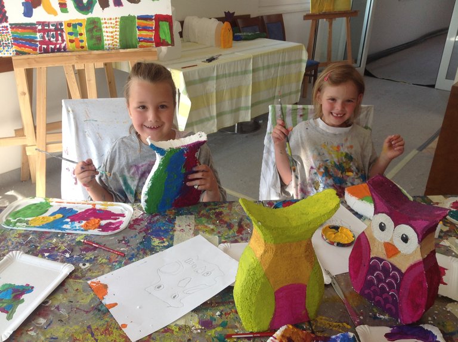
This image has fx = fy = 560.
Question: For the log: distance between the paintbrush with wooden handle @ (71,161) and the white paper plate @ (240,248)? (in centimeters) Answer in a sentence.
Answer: As the crow flies, the paintbrush with wooden handle @ (71,161) to the white paper plate @ (240,248) is 46.2 centimeters.

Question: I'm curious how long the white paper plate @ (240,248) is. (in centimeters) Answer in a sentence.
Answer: Judging from the image, the white paper plate @ (240,248) is about 25.0 centimeters long.

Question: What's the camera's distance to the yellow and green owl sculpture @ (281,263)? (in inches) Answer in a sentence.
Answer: The yellow and green owl sculpture @ (281,263) appears at a camera distance of 39.5 inches.

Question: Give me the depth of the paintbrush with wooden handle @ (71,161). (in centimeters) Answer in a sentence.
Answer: In this image, the depth of the paintbrush with wooden handle @ (71,161) is roughly 133.8 centimeters.

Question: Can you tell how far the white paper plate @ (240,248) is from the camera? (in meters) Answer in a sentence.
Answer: In camera coordinates, the white paper plate @ (240,248) has a depth of 1.209 meters.

